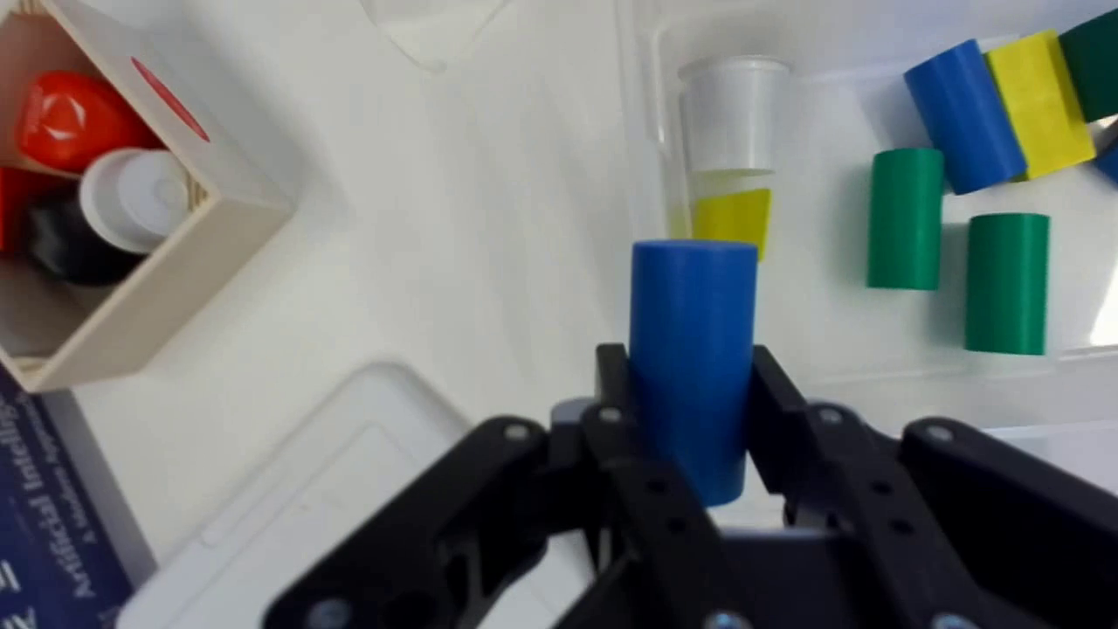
I'd like the distance from the camera to the green cylinder. Answer in millimetres. A rough figure will do. Use a full sentence. The distance between the lens and the green cylinder is 274 mm.
Guess the length of the green cylinder. Answer in millimetres. A rough figure will do. Tell me briefly. End to end, the green cylinder spans about 59 mm.
What is the Euclidean distance between the green cylinder at (1004,284) and the blue cylinder at (693,289)? Answer in millimetres. A rough figure will do. Use a full sentence. As the crow flies, the green cylinder to the blue cylinder is 204 mm.
